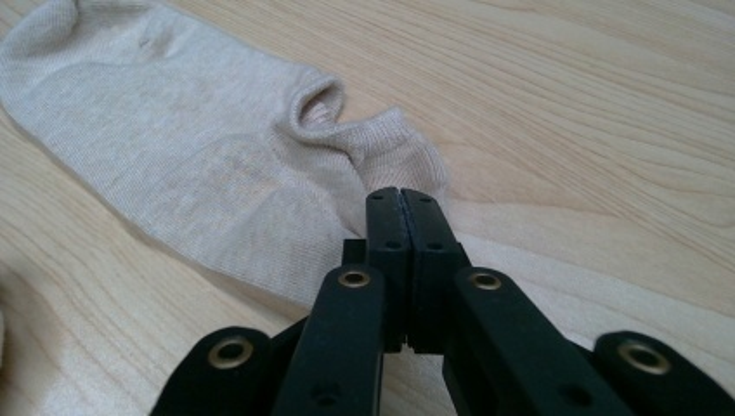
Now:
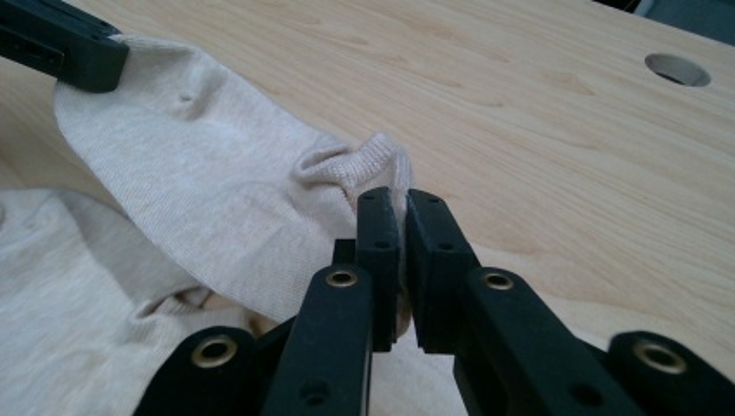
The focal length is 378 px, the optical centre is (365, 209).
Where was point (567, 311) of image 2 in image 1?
[476, 218]
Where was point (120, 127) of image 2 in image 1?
moved
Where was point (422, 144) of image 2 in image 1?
[297, 23]
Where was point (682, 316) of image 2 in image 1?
[629, 209]
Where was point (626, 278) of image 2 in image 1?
[560, 168]
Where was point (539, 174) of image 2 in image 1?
[455, 47]
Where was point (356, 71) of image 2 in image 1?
out of view
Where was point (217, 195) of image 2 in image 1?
moved
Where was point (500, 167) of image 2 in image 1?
[401, 42]
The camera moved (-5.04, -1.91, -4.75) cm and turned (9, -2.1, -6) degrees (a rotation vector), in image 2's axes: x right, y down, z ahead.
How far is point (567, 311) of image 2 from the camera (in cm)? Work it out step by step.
Same point in image 1: (476, 218)
Lens distortion: small
With the camera's turn undone = (476, 218) rotated by (-9, 2.1, 6) degrees = (489, 291)
Shift in x = 489 − 567 = -78 px
Pixels from centre = 489 − 365 = 124 px
Depth = (focal length × move right − pixels from centre × move ahead) / shift = (378 × (-5.04) − 124 × (-4.75)) / (-78) = (-1905.12 − (-589)) / (-78) = -1316.12 / (-78) = 16.9 cm
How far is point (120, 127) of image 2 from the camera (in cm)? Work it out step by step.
Same point in image 1: it moved, so can't triangulate
Depth by eye ≈ 14.4 cm
